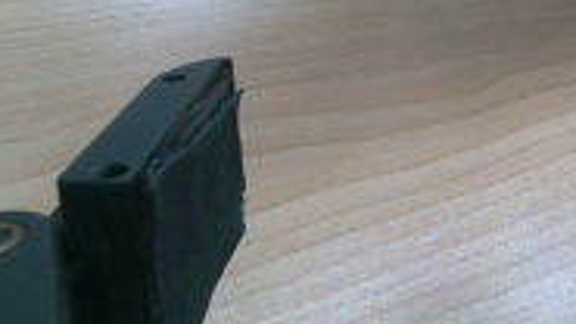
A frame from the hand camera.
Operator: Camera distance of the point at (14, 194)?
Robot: 0.179 meters
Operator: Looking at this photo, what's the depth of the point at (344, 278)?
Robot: 0.172 meters
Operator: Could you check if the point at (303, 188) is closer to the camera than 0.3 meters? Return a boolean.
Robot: true
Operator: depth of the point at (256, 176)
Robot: 0.190 meters
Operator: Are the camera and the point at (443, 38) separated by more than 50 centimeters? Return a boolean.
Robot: false
